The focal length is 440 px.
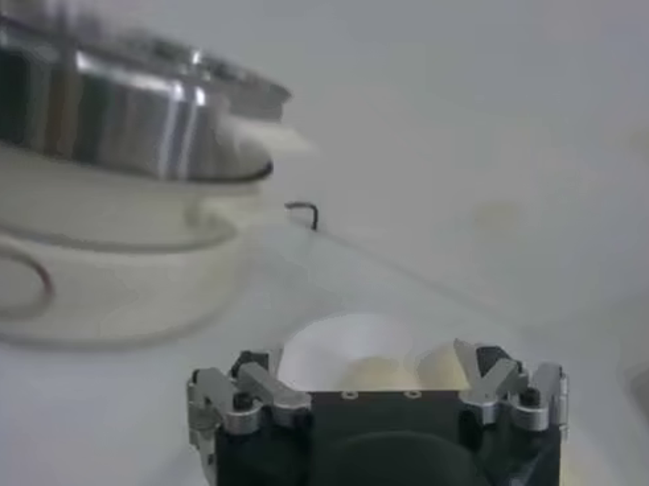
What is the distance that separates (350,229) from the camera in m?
0.723

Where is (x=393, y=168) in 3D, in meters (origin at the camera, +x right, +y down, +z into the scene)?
(0.107, -0.115, 0.674)

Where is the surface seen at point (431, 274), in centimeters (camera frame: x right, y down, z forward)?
(16.9, 4.9, 67.7)

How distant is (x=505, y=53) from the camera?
22.55 inches

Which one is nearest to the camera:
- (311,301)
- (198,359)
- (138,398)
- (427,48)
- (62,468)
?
(62,468)

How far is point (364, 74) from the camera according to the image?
66.7 centimetres

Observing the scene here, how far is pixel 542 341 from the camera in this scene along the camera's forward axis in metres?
0.620

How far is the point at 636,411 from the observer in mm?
582

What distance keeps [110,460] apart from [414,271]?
20.10 inches

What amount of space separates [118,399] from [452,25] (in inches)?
23.35

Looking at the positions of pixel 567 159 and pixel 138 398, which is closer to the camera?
pixel 138 398

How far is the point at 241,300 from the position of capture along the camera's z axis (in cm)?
44.1

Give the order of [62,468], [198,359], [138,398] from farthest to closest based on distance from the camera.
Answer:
[198,359], [138,398], [62,468]

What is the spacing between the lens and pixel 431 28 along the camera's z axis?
610 mm

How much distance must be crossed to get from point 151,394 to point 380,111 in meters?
0.514

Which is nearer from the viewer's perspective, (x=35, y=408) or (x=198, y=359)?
(x=35, y=408)

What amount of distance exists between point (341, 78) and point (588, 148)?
37.0 centimetres

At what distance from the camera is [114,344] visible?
1.066 ft

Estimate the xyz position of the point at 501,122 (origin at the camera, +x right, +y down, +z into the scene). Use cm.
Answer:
(24.6, -16.7, 59.2)

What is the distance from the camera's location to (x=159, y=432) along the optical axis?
28.7 cm

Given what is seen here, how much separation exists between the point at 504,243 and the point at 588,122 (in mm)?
193

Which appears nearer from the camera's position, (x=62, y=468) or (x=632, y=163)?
(x=62, y=468)

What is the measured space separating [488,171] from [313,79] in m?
0.312
